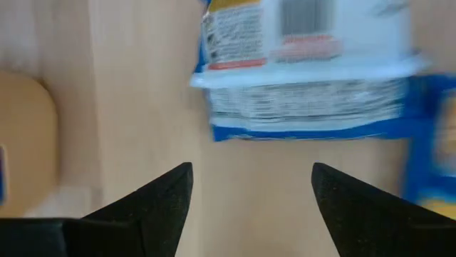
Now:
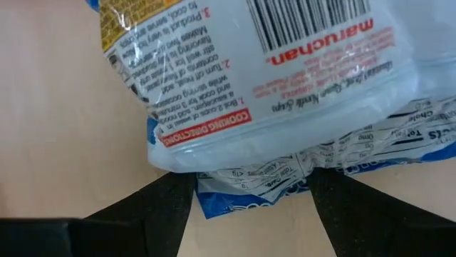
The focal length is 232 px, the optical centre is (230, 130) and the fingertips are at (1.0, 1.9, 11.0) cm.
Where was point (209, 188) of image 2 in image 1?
[219, 124]
